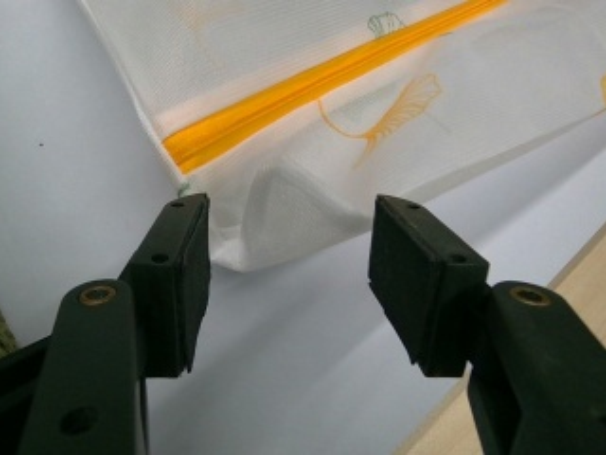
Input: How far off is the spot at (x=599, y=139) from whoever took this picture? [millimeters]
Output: approx. 221 mm
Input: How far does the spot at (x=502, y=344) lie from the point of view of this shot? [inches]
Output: approx. 2.7 in
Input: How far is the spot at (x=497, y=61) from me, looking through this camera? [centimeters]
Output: approx. 22.1 cm
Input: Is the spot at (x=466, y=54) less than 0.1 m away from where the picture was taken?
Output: no
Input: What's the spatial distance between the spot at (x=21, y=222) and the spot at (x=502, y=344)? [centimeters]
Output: approx. 15.5 cm
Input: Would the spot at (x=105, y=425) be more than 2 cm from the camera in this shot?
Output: yes
